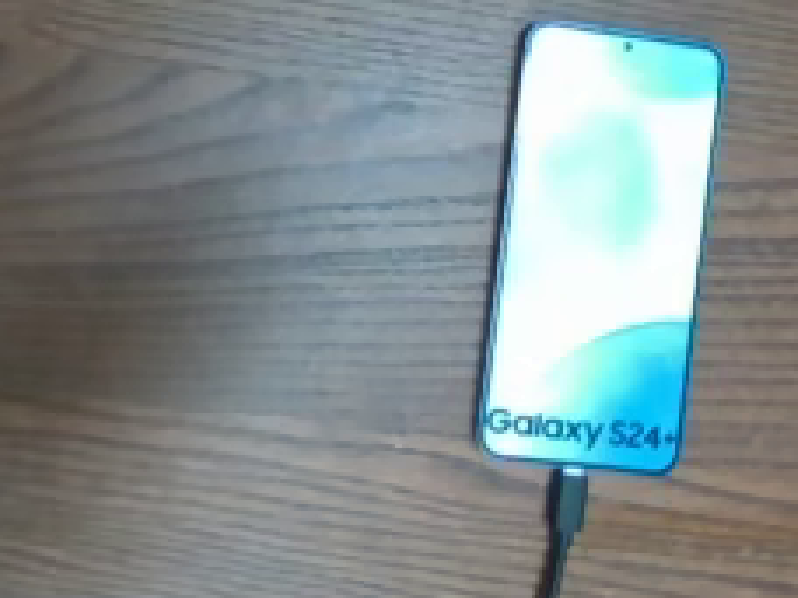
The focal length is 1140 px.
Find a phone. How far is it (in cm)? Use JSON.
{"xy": [617, 96], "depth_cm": 41.2}
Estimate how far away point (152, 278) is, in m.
0.401
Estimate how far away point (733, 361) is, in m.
0.423
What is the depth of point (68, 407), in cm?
39.8
